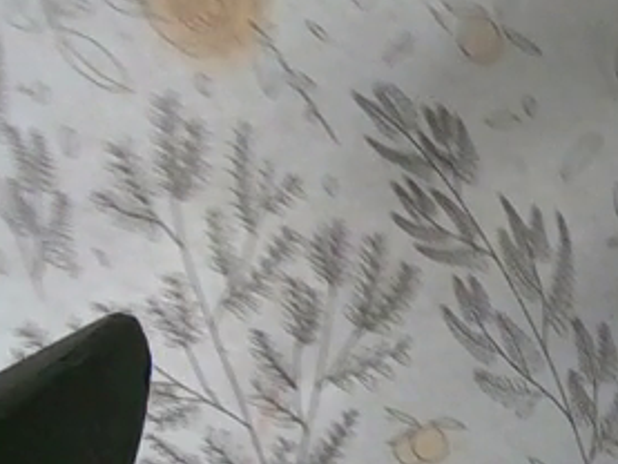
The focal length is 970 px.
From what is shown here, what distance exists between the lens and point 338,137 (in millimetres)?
226

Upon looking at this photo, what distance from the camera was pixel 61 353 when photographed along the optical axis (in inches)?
5.03

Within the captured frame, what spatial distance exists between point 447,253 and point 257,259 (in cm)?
4.6

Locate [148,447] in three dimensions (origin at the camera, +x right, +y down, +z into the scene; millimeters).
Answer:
(-40, 55, 255)

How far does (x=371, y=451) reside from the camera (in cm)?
24.2

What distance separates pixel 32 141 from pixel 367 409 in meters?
0.104

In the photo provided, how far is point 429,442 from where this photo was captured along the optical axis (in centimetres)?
23.9

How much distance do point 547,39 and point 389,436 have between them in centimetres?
10.4

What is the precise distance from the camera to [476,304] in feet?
0.748

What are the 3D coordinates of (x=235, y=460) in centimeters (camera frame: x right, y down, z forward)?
(-1.8, 5.8, 25.1)

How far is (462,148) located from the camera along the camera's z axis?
0.723 ft

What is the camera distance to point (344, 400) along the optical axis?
0.790 ft

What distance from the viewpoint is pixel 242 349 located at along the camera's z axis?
0.798 feet

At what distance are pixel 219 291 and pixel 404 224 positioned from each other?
0.161 ft

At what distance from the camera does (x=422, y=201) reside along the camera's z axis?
22.5cm

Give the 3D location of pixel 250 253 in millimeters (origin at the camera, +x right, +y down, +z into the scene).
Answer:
(-13, 5, 237)

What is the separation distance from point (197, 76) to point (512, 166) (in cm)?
7.6
